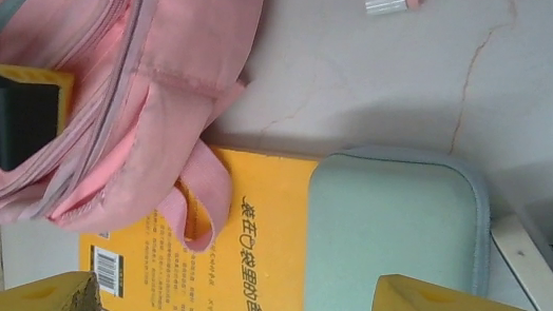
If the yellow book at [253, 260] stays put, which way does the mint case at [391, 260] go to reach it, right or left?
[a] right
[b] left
b
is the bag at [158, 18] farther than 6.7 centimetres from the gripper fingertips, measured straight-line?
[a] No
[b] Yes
b
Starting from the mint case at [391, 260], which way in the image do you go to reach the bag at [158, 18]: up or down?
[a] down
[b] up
b
